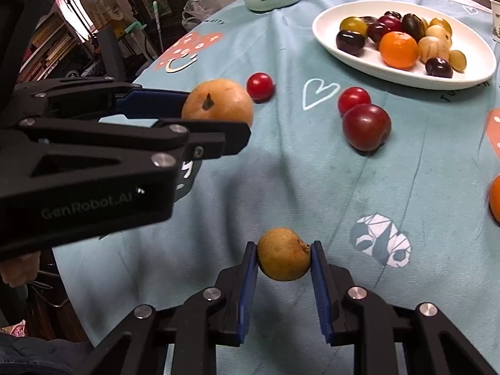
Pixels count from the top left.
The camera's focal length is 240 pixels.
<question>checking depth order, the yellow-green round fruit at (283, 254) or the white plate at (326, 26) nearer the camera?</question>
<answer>The yellow-green round fruit.</answer>
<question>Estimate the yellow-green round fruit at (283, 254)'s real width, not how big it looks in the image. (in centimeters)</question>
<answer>2.5 cm.</answer>
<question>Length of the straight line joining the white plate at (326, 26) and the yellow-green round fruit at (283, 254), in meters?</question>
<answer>0.316 m.</answer>
